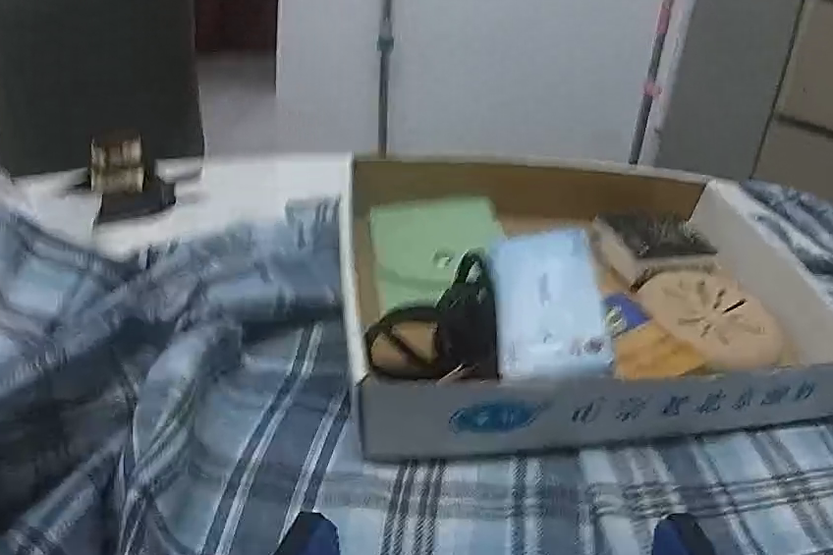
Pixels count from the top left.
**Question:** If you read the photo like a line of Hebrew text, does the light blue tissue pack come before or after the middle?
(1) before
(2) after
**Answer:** (1) before

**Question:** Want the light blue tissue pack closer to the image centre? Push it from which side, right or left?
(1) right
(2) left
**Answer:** (1) right

